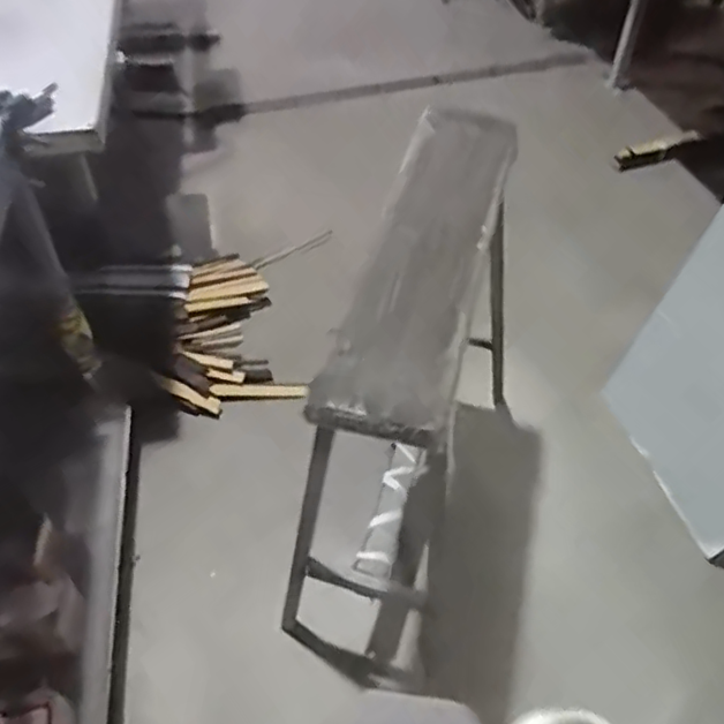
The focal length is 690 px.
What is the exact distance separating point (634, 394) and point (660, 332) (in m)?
0.17

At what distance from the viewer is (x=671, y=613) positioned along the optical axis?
1.66 m

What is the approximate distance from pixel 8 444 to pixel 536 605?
4.546 ft

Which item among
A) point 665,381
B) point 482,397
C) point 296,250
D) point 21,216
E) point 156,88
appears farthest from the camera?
point 156,88

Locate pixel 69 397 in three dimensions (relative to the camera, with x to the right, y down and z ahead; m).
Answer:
(-0.710, 0.085, 1.671)

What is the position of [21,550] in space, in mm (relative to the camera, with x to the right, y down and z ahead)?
(-644, 356, 1301)

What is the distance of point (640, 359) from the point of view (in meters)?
1.74

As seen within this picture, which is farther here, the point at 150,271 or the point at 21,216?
the point at 150,271

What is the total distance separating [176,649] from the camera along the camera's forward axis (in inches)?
59.93

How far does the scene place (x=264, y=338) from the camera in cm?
205.1

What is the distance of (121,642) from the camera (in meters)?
1.39

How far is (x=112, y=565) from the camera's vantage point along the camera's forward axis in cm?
144.1

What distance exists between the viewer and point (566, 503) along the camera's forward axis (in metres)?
1.83

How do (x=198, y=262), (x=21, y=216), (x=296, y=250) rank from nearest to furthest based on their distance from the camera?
(x=21, y=216)
(x=198, y=262)
(x=296, y=250)

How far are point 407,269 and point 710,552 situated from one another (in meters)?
1.08

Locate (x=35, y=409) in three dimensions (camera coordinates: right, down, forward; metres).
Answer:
(-0.782, 0.115, 1.648)

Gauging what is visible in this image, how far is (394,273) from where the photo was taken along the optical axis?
1066mm

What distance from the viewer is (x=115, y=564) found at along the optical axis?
4.744ft

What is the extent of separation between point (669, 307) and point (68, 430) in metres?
1.49

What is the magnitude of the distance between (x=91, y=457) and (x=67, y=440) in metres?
0.07

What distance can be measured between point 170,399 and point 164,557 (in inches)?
15.54

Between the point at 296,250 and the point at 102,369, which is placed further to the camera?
the point at 296,250

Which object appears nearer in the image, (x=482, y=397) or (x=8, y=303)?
(x=8, y=303)
